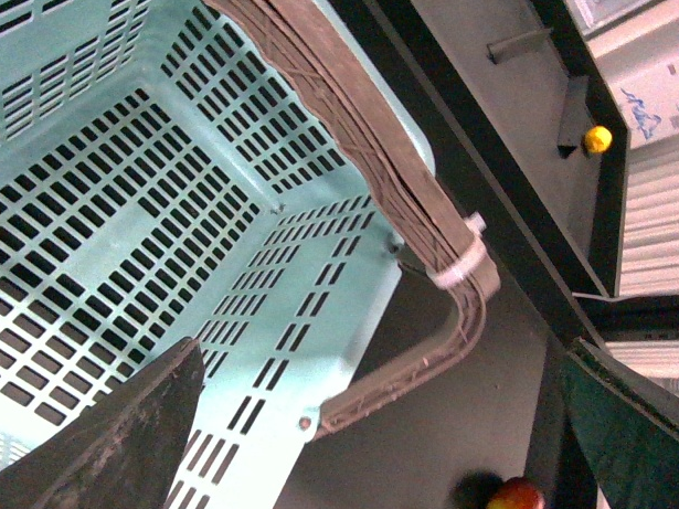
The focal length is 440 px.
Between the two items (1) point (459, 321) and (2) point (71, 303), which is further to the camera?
(2) point (71, 303)

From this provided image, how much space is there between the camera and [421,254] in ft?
0.635

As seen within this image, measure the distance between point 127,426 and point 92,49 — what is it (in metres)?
0.314

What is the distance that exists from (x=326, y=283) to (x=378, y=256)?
4.7 centimetres

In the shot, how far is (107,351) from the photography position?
1.188 feet

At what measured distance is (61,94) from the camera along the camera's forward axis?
0.314 m

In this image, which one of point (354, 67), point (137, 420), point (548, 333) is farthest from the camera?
point (548, 333)

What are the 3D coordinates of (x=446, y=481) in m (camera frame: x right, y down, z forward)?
(0.149, 0.316, 0.605)

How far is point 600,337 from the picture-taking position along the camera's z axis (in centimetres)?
88.2

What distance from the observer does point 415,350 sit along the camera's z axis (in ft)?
0.758

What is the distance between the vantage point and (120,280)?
0.381 meters

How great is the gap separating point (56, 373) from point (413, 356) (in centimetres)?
28.1

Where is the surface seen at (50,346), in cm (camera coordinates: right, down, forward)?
(-22.5, 7.1, 33.8)

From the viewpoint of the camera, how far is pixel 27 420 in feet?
1.039

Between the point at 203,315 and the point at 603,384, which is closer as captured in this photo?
the point at 603,384

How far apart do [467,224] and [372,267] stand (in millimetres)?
147

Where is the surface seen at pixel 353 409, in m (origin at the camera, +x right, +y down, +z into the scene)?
(0.008, 0.087, 0.247)

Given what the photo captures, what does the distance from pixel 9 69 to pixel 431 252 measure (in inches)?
9.63

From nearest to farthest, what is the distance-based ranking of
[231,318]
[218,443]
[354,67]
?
1. [354,67]
2. [218,443]
3. [231,318]

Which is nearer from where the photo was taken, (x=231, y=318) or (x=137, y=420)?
(x=137, y=420)

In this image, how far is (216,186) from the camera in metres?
0.457

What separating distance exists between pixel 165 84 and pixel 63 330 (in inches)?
9.67

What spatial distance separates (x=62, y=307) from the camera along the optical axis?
1.142 feet
